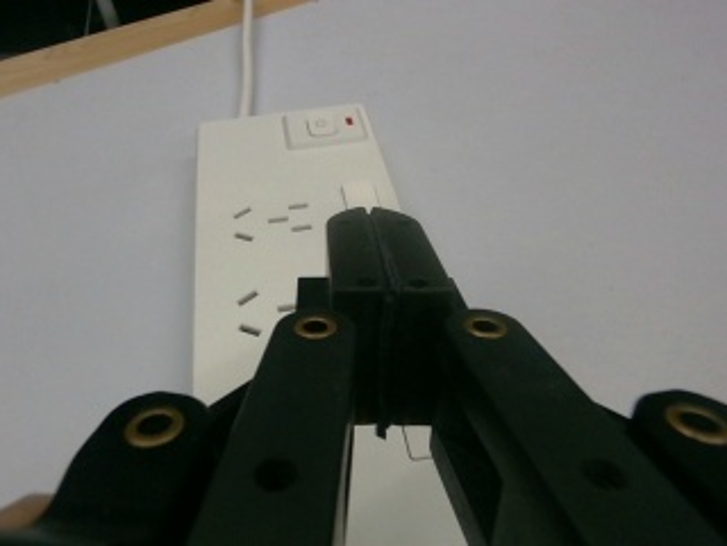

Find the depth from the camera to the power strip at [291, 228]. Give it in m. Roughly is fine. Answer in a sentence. I'd say 0.20 m.
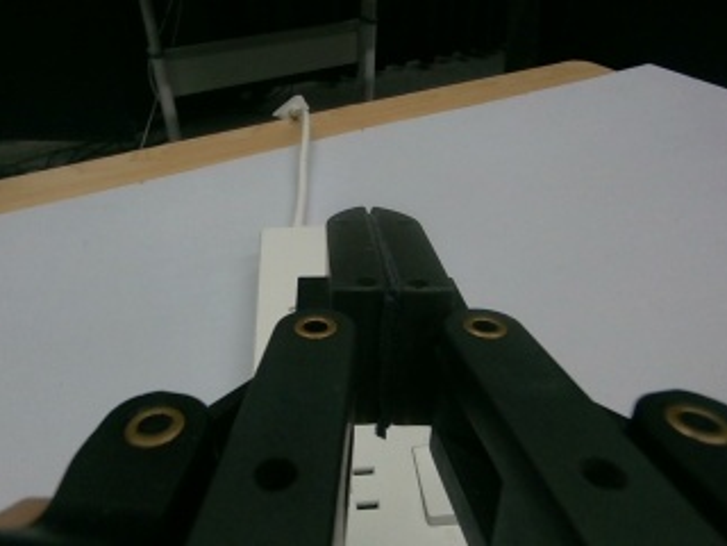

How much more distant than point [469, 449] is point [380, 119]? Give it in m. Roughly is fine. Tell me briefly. Something like 0.44 m.
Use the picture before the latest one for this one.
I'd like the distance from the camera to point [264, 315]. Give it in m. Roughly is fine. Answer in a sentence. It's roughly 0.17 m from the lens.
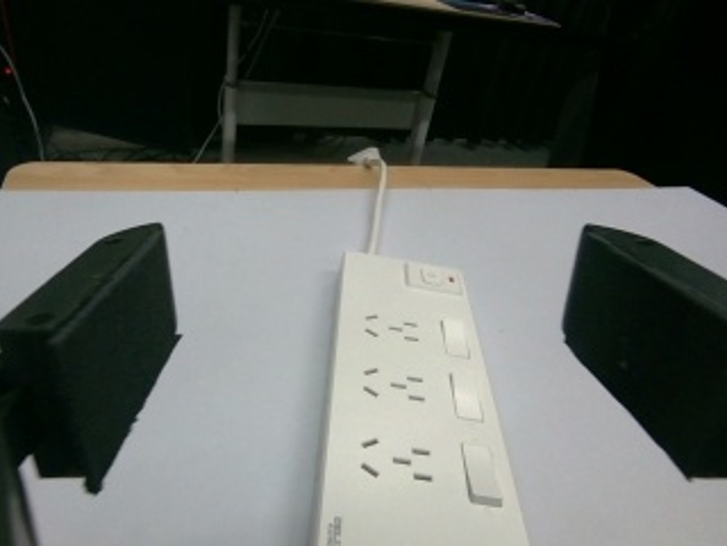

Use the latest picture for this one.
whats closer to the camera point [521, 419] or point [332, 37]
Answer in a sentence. That would be point [521, 419].
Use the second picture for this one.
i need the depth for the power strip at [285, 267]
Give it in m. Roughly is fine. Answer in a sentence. I'd say 0.27 m.
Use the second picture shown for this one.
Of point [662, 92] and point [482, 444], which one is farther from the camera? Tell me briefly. Looks like point [662, 92].
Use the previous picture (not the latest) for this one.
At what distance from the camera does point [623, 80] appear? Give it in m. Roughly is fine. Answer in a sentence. It's about 0.58 m away.
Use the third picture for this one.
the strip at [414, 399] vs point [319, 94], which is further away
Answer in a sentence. Point [319, 94] is the farther one.
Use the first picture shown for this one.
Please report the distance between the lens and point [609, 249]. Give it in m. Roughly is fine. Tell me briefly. Approximately 0.23 m.
